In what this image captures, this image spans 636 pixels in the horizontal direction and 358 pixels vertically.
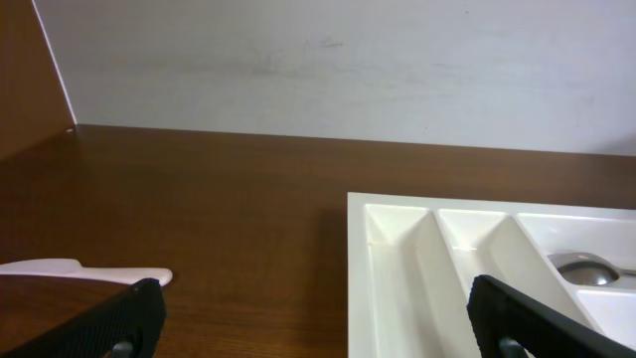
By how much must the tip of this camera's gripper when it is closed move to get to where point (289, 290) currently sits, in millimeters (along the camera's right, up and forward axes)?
(-27, -71, 210)

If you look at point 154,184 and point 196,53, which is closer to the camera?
point 154,184

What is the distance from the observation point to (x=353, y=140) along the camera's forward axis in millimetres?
616

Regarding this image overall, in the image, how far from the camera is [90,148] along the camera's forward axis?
55.7 cm

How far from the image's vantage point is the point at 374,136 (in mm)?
611

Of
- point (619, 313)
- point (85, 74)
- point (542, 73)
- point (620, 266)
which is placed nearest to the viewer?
point (619, 313)

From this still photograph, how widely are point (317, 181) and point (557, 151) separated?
0.467 meters

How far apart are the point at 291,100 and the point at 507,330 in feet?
1.806

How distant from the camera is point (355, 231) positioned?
308mm

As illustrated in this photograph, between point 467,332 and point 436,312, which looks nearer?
point 467,332

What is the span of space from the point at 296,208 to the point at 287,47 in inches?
11.45

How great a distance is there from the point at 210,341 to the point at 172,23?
1.678 ft

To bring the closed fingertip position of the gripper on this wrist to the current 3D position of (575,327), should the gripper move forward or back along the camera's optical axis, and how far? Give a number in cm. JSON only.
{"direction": "back", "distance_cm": 3.2}

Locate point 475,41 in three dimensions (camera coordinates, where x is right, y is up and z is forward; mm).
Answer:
(253, 225, 520)

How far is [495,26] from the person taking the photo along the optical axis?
0.507 m

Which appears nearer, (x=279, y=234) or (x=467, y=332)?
(x=467, y=332)

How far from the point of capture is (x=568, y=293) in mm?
246

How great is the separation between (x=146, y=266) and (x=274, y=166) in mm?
243

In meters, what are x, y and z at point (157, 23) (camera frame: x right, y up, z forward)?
(-0.275, 0.266, 0.543)

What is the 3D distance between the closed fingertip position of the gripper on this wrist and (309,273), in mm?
237

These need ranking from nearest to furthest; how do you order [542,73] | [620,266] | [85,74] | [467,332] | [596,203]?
1. [467,332]
2. [620,266]
3. [596,203]
4. [542,73]
5. [85,74]

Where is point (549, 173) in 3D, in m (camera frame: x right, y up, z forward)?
(0.374, 0.011, 0.521)

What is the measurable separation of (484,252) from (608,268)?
4.44 inches

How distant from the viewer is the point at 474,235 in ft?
1.142

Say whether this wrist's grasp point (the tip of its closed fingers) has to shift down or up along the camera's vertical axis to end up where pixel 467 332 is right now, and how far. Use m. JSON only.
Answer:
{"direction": "down", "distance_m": 0.080}

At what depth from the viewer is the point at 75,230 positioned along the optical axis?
0.373 metres

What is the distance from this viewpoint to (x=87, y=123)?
25.34 inches
